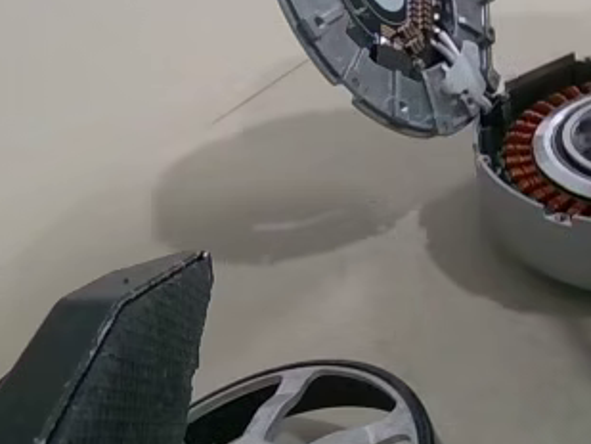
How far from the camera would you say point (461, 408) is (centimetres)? Roughly 18.1 centimetres.
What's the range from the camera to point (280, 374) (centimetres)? Roughly 16.8 centimetres.
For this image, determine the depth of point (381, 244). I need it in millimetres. Roughly 236 millimetres.
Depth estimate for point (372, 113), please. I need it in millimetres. Roughly 211 millimetres.
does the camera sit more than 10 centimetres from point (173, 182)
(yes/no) Yes.
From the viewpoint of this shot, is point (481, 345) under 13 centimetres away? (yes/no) No.
